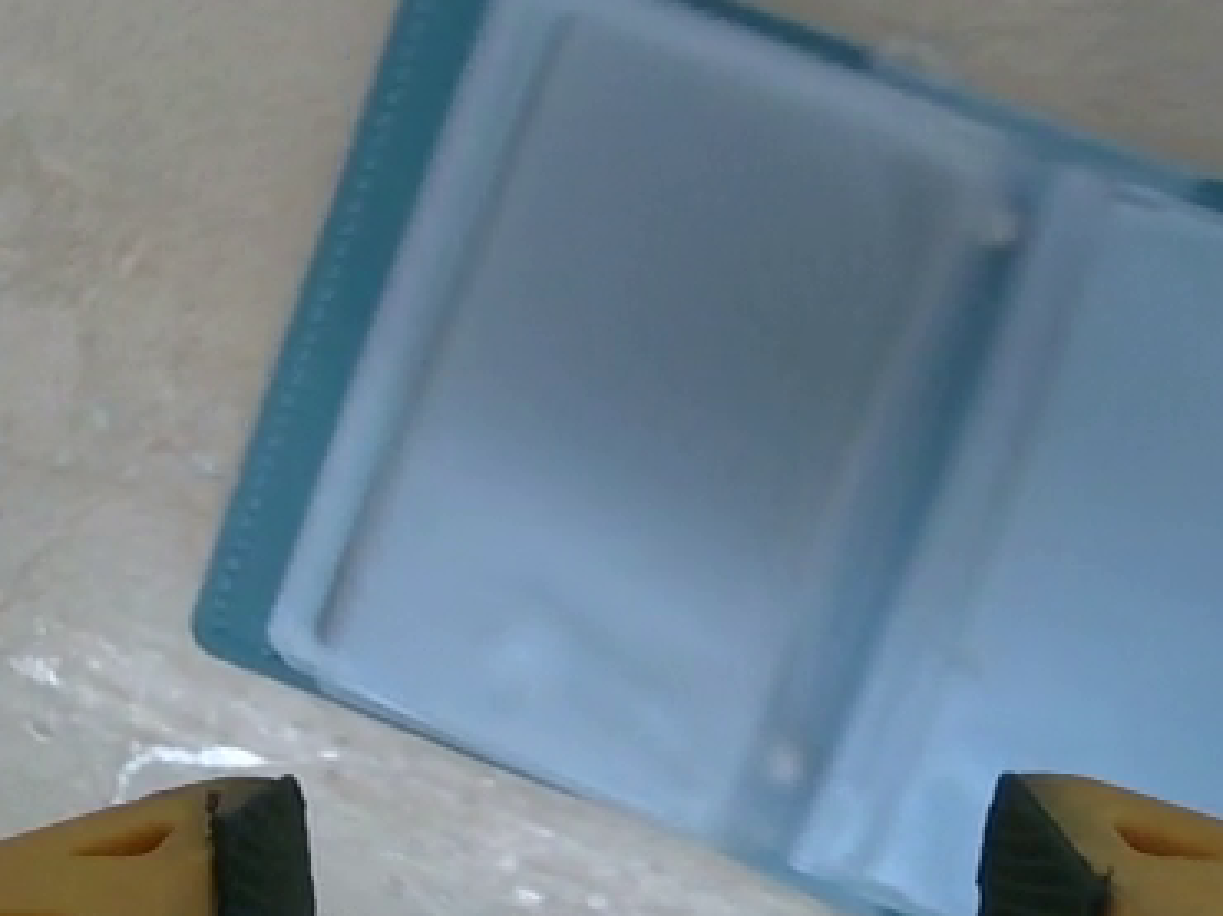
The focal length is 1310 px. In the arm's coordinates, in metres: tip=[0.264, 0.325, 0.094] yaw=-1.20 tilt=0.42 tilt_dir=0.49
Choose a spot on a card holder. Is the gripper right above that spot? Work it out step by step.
Card holder: pixel (904, 527)
Going straight down, the gripper lands at: (678, 609)
Offset right in the picture ≈ 0.028 m
Offset up in the picture ≈ 0.011 m
Picture right, in the arm's axes = (cos(yaw), sin(yaw)) = (cos(-1.20), sin(-1.20)) = (0.362, -0.932)
Picture up, in the arm's axes = (-sin(yaw), cos(yaw)) = (0.932, 0.362)
Move = offset right * picture right + offset up * picture up = 0.028 * (0.362, -0.932) + 0.011 * (0.932, 0.362) = (0.020, -0.022) m
New position = tip + move = (0.264, 0.325) + (0.020, -0.022) = (0.284, 0.303) m
Length of the move = sqrt(0.020^2 + (-0.022)^2) = 0.030 m
Lined up (within 0.02 m)? 0.030 >= 0.02, so no
